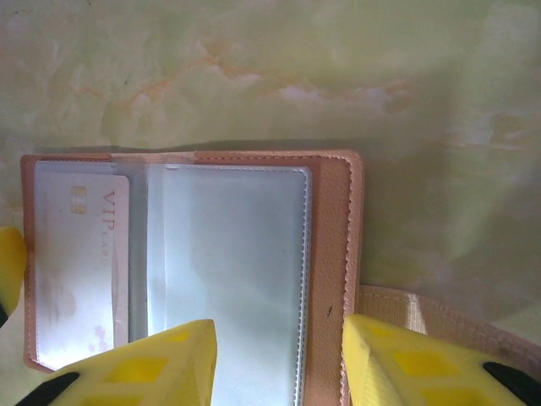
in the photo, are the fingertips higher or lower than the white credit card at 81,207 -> Lower.
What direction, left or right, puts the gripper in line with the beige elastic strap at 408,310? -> Right.
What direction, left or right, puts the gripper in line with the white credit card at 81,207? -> Left.
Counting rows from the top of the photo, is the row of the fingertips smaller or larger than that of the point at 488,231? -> Larger.
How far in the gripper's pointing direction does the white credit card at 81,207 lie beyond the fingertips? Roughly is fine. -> About 6 centimeters.
